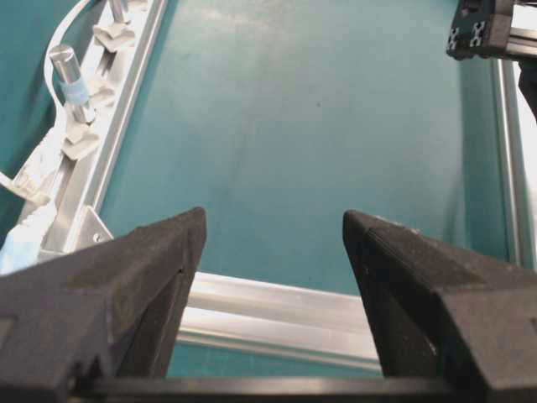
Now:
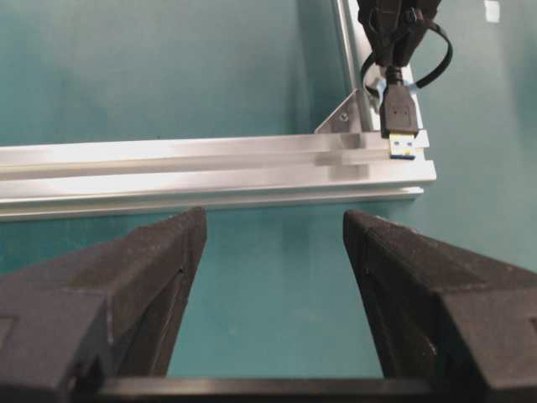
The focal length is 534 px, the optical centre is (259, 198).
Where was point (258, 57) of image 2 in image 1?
[419, 214]
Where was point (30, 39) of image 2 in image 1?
[202, 159]
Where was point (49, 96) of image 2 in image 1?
[211, 219]
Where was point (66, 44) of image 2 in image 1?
[234, 170]
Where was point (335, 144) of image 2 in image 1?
hidden
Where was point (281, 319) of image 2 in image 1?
out of view
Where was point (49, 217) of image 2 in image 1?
[194, 346]
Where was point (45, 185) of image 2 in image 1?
[201, 318]
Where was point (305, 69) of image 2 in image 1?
[467, 234]
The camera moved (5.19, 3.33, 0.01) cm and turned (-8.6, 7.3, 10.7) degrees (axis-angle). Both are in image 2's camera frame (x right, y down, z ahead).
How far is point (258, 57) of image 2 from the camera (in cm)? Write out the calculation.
Same point in image 1: (419, 214)
Lens distortion: small
With the camera's turn undone = (419, 214) rotated by (8.6, -7.3, -10.7) degrees = (342, 111)
Shift in x = 342 − 258 = 84 px
Pixels from centre = 342 − 259 = 83 px
Depth = (focal length × move right − pixels from centre × move ahead) ÷ shift = (534 × 5.19 − 83 × 0.01) ÷ 84 = (2771.46 − 0.83) ÷ 84 = 2770.63 ÷ 84 = 33.0 cm
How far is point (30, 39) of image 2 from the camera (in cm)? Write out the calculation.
Same point in image 1: (202, 159)
Lens distortion: small
With the camera's turn undone = (202, 159) rotated by (8.6, -7.3, -10.7) degrees = (116, 94)
Shift in x = 116 − 30 = 86 px
Pixels from centre = 116 − 259 = -143 px
Depth = (focal length × move right − pixels from centre × move ahead) ÷ shift = (534 × 5.19 − (-143) × 0.01) ÷ 86 = (2771.46 − (-1.43)) ÷ 86 = 2772.89 ÷ 86 = 32.2 cm
